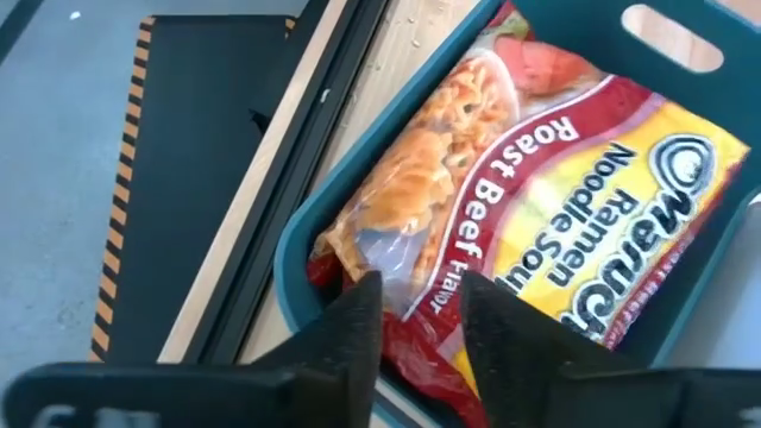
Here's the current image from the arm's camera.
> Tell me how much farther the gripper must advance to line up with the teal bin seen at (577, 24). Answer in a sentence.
Depth-wise, along the approach, the teal bin lies in front of the fingers by 10.5 centimetres.
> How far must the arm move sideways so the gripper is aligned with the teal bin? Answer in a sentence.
In the left-right direction, the teal bin is displaced from the claw by 8.1 centimetres right.
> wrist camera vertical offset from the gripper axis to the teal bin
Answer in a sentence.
In the gripper's frame, the teal bin sits relative to its pointing line, up or down, at 8.0 centimetres up.
